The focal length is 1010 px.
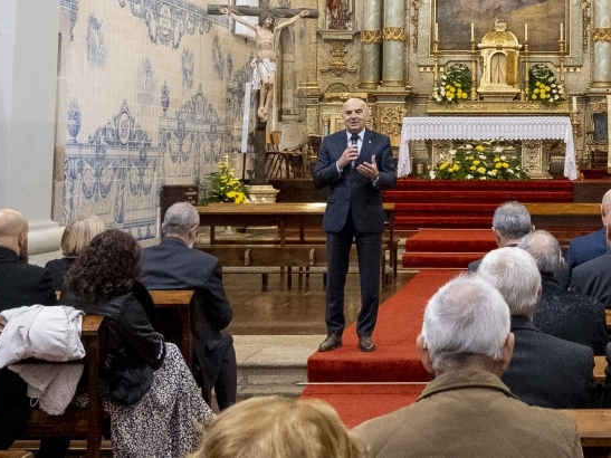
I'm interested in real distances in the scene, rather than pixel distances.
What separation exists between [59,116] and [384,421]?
736 cm

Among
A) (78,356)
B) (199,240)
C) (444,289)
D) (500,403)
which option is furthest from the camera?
(199,240)

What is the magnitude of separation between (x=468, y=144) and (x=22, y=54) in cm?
667

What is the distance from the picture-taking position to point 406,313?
256 inches

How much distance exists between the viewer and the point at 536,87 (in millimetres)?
13985

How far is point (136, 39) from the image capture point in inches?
406

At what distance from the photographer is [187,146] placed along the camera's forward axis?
11.4 m

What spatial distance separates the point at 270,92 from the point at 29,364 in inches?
374

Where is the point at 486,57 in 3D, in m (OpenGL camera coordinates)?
(2.57, 2.45, -14.15)

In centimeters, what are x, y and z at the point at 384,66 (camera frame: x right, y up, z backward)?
(118, 240, -1491)

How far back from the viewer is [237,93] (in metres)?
12.9

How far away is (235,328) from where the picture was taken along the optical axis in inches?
260

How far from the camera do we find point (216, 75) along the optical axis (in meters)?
12.2

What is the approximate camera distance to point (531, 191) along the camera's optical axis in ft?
38.5

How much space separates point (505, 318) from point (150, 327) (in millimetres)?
1815

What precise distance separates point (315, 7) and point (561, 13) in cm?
370

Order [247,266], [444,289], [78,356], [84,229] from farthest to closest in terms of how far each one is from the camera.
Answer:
[247,266] > [84,229] > [78,356] > [444,289]

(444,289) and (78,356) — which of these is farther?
(78,356)

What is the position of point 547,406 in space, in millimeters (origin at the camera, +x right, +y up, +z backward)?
(646, -476, -2637)

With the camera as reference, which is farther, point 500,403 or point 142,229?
point 142,229

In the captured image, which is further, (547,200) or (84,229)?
(547,200)

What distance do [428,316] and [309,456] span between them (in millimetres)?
923

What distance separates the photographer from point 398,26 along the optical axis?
14.8 metres
